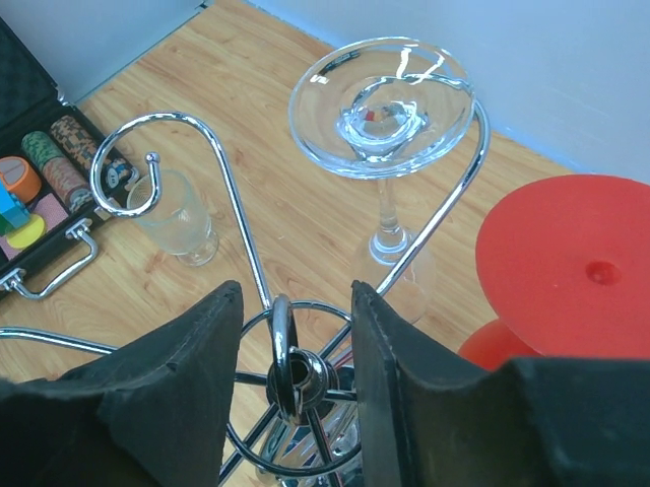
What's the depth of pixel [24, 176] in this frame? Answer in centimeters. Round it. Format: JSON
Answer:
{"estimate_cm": 54}
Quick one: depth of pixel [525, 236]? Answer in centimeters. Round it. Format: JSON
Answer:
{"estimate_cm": 14}
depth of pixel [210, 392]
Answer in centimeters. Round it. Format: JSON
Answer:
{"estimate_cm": 10}
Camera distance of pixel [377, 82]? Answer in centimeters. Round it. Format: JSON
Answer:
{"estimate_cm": 17}
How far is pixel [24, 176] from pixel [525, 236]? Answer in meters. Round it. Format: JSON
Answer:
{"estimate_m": 0.61}
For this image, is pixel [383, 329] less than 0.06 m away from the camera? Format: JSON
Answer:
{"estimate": false}
